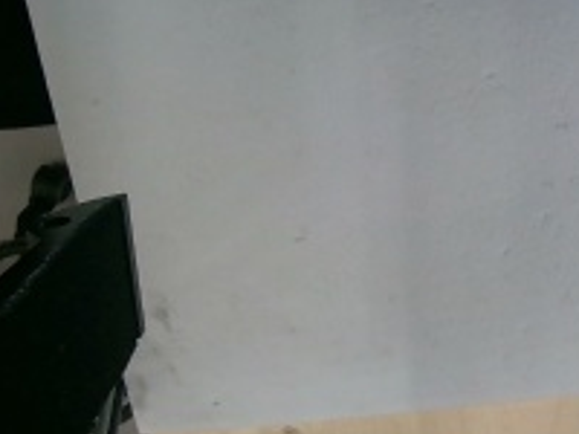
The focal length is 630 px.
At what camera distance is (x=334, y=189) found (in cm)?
28.9

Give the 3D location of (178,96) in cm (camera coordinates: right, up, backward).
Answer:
(-4.8, 5.3, -28.1)

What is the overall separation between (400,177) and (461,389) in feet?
0.390

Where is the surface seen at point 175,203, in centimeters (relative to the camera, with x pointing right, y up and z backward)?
(-5.2, 0.7, -29.9)

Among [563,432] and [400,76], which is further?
[563,432]

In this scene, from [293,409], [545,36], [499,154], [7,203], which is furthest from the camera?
[7,203]

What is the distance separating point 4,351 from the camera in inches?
2.74

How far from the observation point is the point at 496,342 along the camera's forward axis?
12.22 inches

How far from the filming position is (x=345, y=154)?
11.15 inches

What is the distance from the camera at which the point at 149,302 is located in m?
0.319

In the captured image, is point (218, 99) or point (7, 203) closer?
point (218, 99)

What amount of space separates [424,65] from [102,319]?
0.685 feet

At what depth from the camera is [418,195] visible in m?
0.287

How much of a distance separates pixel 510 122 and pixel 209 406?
20.9 centimetres

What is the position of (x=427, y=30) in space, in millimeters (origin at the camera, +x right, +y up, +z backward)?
(59, 80, -260)

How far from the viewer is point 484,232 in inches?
11.43

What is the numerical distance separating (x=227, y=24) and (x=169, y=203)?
8.7cm

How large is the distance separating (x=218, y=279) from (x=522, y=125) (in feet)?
0.524

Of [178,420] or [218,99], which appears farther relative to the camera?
[178,420]

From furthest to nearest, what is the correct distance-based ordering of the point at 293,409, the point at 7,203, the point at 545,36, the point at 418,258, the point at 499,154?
the point at 7,203
the point at 293,409
the point at 418,258
the point at 499,154
the point at 545,36

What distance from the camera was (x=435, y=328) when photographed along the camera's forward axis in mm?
310

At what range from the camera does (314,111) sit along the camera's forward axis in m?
0.277

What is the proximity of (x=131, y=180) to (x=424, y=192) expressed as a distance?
13.4 centimetres
